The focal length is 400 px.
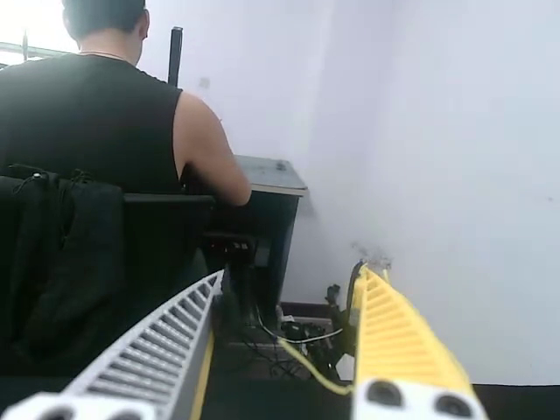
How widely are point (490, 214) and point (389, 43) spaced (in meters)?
0.946

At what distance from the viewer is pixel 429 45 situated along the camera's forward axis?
52.31 inches

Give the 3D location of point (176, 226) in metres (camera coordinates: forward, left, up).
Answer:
(0.714, 0.167, -0.038)

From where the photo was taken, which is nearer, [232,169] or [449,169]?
[232,169]

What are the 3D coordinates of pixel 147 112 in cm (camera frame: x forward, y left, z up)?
(72.0, 22.1, 16.7)

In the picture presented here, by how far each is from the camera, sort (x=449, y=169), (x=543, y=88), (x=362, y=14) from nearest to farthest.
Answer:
(x=543, y=88)
(x=449, y=169)
(x=362, y=14)

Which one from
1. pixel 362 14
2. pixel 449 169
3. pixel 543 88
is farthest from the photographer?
pixel 362 14

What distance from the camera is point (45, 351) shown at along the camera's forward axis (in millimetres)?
639

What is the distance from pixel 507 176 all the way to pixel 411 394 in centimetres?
101.7

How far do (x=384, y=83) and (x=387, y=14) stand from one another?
26.7cm

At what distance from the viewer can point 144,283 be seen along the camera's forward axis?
0.726m

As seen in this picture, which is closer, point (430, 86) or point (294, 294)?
point (430, 86)

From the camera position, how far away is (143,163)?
723 millimetres

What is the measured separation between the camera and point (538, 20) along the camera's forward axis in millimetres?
880

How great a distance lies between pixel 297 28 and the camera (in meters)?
1.680

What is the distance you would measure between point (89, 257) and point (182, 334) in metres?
0.591

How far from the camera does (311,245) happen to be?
193.0cm

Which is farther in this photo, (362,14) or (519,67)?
(362,14)

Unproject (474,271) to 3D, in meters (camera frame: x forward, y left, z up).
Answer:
(1.020, -0.524, -0.170)

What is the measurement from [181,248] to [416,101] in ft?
3.356

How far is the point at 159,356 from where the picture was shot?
8.7cm

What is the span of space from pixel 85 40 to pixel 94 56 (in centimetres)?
8.4

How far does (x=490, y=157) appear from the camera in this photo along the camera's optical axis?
1.001 meters
